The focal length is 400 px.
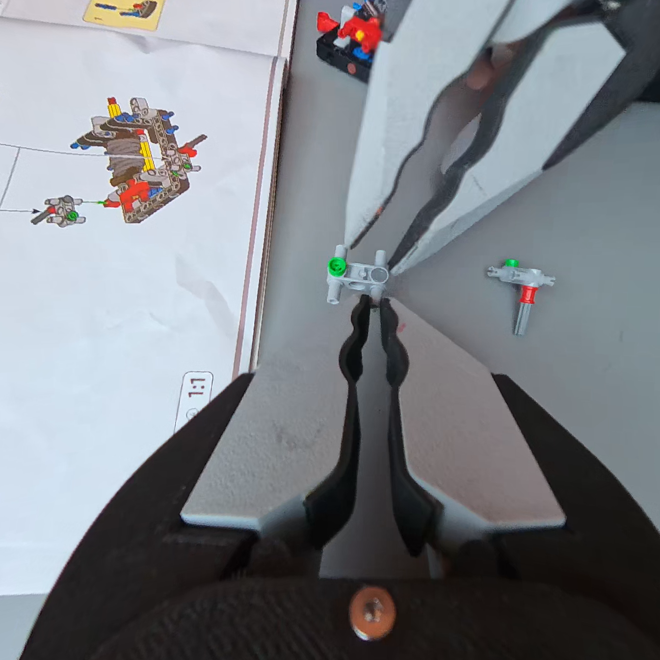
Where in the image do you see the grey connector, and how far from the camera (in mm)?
[359, 275], 153 mm

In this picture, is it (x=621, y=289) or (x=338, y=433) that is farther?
(x=621, y=289)

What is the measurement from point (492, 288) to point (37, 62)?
0.26 m

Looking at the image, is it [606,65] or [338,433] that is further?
[606,65]

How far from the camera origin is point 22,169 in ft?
0.66

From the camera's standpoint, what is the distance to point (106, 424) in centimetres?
15.8

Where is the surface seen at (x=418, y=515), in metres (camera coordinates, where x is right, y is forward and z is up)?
(0.017, 0.069, -0.034)

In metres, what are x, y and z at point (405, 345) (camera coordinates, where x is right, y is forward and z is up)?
(0.021, 0.103, -0.005)

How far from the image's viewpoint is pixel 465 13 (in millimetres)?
115

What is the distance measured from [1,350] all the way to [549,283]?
0.755 feet

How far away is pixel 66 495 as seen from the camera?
0.15m

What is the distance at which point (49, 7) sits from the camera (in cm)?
25.3

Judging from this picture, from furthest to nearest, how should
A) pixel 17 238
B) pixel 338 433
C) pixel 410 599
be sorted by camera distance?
pixel 17 238, pixel 338 433, pixel 410 599

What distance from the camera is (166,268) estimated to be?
0.18m

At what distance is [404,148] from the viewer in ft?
0.42

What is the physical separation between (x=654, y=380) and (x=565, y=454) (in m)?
0.15

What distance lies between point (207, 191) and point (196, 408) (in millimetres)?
103

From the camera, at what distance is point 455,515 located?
63mm
